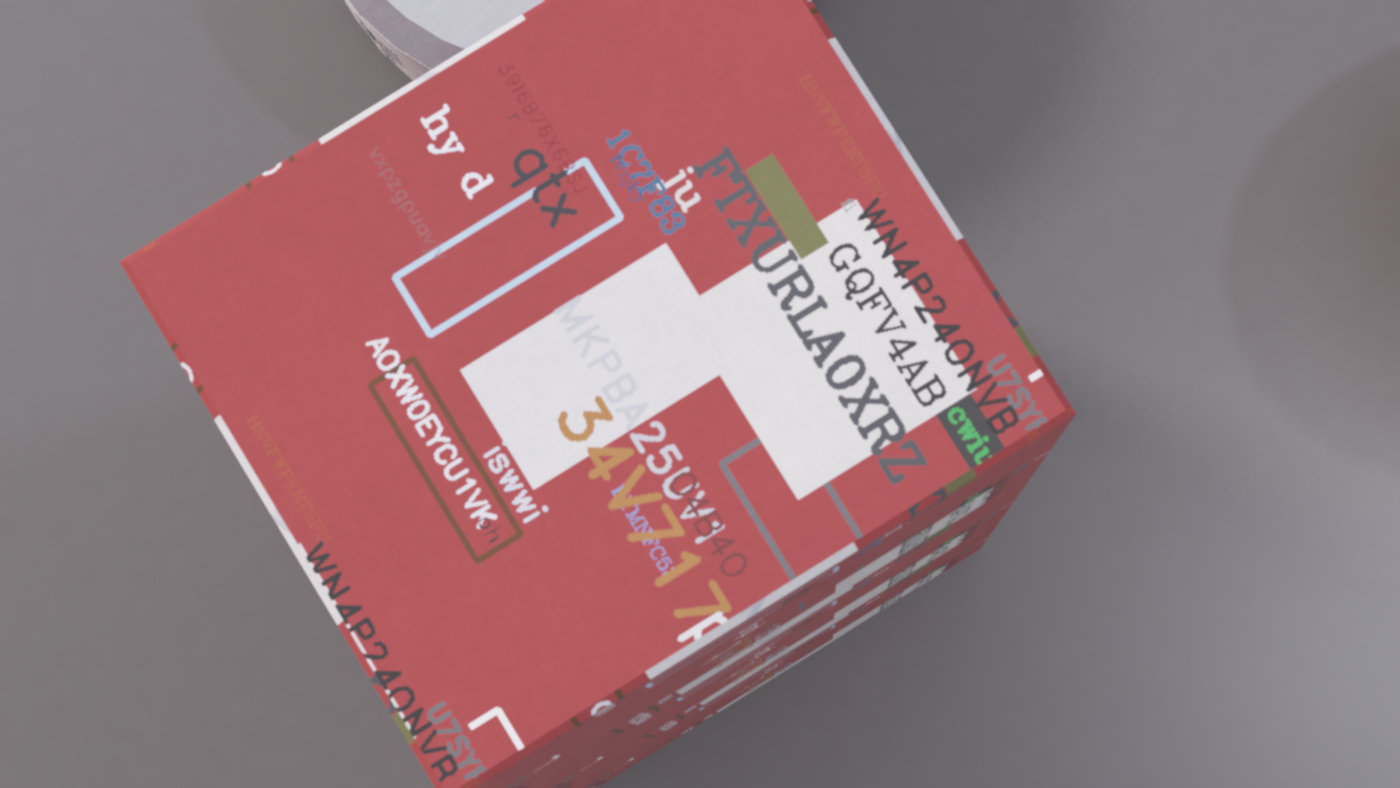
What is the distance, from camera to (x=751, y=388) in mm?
295

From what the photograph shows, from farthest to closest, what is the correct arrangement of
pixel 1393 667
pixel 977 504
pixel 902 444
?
pixel 1393 667 → pixel 977 504 → pixel 902 444

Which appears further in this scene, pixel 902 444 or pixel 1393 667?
pixel 1393 667

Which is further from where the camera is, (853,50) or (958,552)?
(853,50)

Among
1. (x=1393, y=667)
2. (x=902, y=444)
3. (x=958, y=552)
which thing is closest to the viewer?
(x=902, y=444)

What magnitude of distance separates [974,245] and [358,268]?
204 millimetres

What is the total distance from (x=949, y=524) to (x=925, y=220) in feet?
0.208

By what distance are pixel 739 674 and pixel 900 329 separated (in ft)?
0.364

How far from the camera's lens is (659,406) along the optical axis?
295 mm

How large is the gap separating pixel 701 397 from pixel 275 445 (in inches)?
1.64

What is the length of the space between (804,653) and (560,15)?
0.584 feet

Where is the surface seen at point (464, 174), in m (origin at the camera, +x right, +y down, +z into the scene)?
(-0.023, -0.021, 0.299)

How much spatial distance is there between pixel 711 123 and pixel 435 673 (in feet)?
0.196

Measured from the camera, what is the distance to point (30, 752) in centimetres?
48.2

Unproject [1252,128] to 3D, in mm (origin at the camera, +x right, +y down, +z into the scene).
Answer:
(88, -42, 486)

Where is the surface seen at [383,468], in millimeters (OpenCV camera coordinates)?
(-31, 7, 296)

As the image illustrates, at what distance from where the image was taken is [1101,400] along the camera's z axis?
482mm

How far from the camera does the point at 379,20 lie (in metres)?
0.461

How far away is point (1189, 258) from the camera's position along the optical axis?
0.484m

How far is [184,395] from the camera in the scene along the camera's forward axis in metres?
0.488

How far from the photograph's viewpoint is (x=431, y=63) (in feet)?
1.512

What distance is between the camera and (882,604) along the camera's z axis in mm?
457
